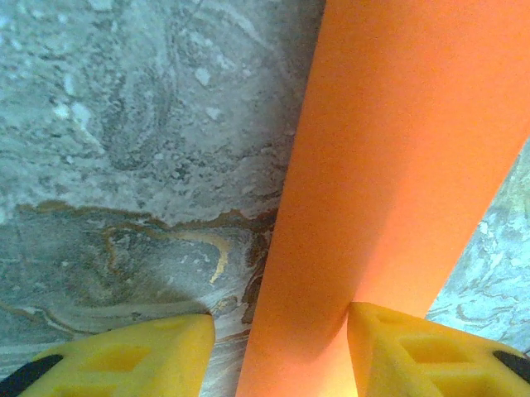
In the end effector's frame, what is the left/right and up/down move toward the thin orange paper sheet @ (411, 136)? Right by 2.8 cm, up by 5.5 cm.
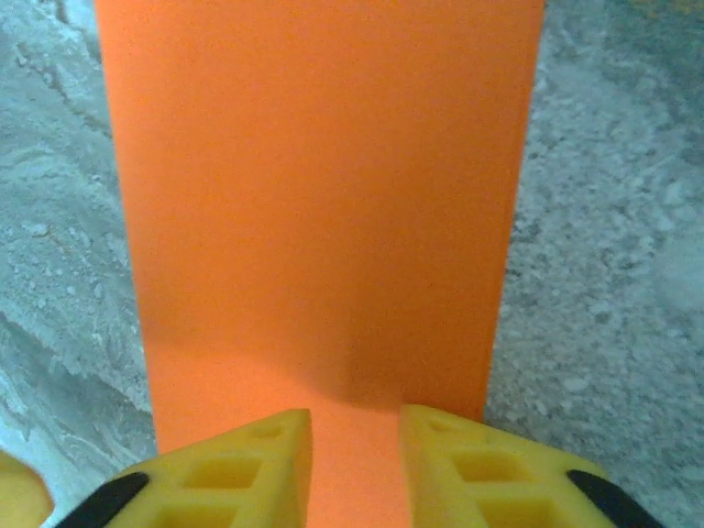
In the end effector's frame, what is the left/right and up/down move toward the thin bright orange paper sheet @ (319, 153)? Left by 0.8 cm, up by 5.5 cm.
